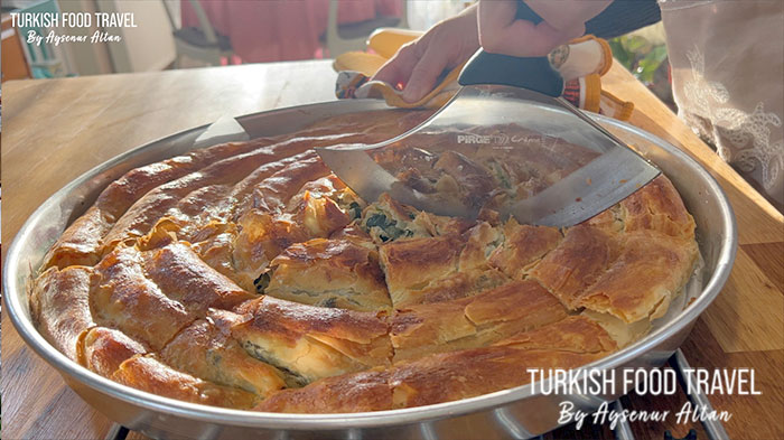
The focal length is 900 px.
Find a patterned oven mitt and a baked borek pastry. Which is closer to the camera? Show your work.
Patterned oven mitt: at (563, 58), depth ≈ 66.7 cm
Baked borek pastry: at (352, 272), depth ≈ 43.3 cm
Compare the depths: 43.3 < 66.7
Closer to the camera: baked borek pastry
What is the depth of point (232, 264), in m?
0.457
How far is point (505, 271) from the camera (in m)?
0.433
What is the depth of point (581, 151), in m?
0.454
